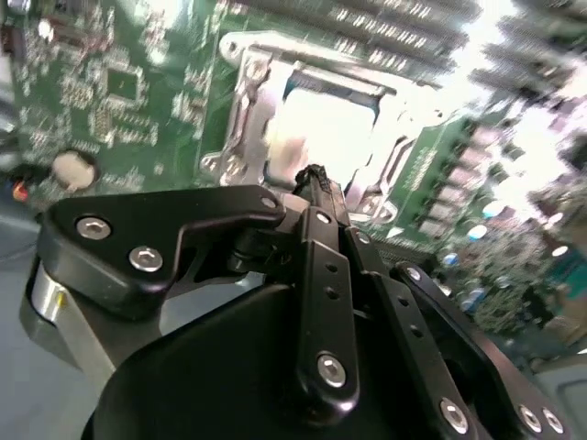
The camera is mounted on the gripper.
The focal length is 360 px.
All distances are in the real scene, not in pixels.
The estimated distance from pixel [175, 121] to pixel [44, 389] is 12.4cm.
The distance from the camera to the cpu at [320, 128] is 16.2cm.
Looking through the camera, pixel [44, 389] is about 13.9cm away.
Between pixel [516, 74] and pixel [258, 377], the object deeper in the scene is pixel [516, 74].
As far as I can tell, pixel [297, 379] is 6.2cm from the camera.
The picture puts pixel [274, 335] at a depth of 7.6cm.
